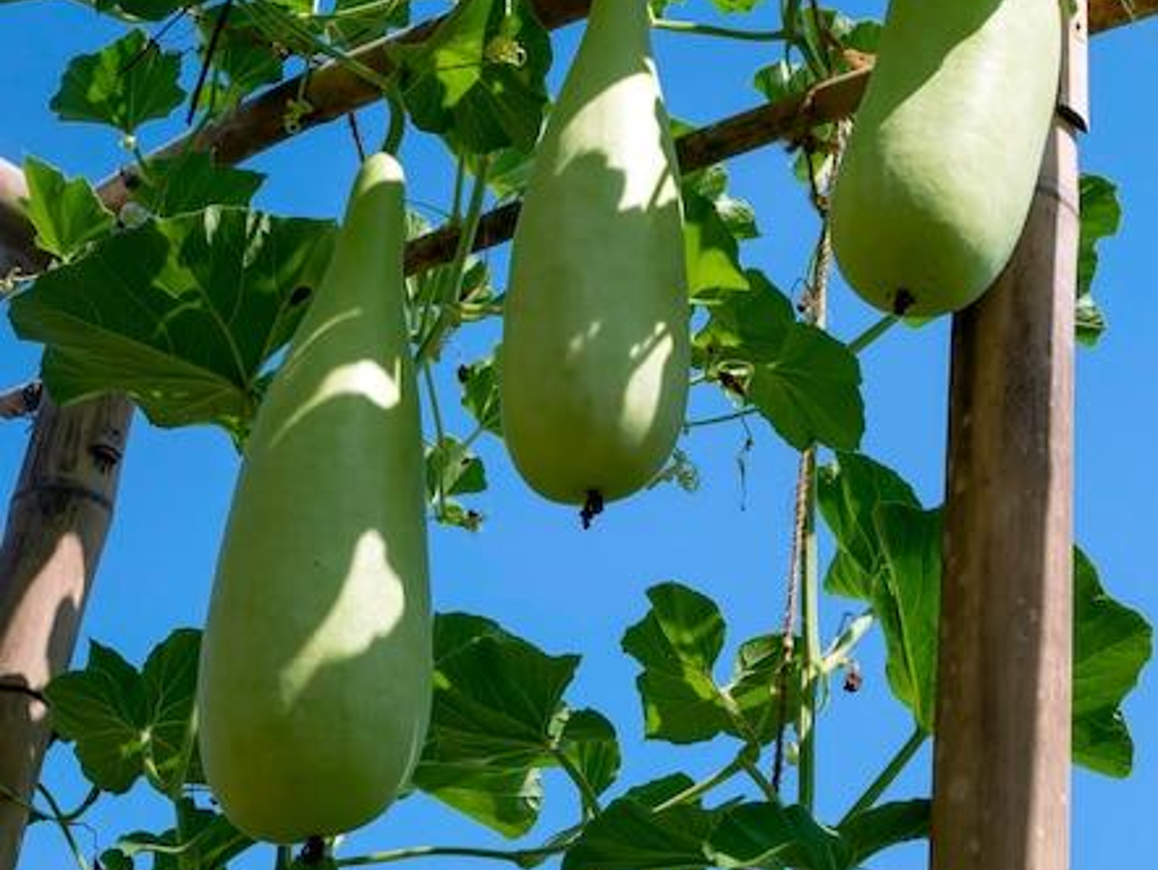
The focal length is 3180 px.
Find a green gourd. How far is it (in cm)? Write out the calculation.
Pixel: (326, 559)
Edges: (294, 837), (378, 155)
Apparent span = √((378 - 294)² + (837 - 155)²) = 687 px
Real span ≈ 34.3 cm
Depth = focal length · real span / apparent span = 3180 · 34.3 / 687 = 158.8 cm
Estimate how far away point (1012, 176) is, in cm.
171.9
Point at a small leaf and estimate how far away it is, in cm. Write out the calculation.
Pixel: (1104, 672)
Edges: (1080, 548), (1106, 774)
Apparent span = √((1106 - 1080)² + (774 - 548)²) = 227 px
Real span ≈ 14.3 cm
Depth = focal length · real span / apparent span = 3180 · 14.3 / 227 = 200.3 cm
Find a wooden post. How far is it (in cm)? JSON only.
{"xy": [1009, 559], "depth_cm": 179.7}
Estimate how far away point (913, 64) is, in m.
1.737
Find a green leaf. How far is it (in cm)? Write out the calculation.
Pixel: (889, 569)
Edges: (852, 454), (931, 729)
Apparent span = √((931 - 852)² + (729 - 454)²) = 286 px
Real span ≈ 18.0 cm
Depth = focal length · real span / apparent span = 3180 · 18.0 / 286 = 200.1 cm
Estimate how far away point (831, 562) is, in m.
2.168
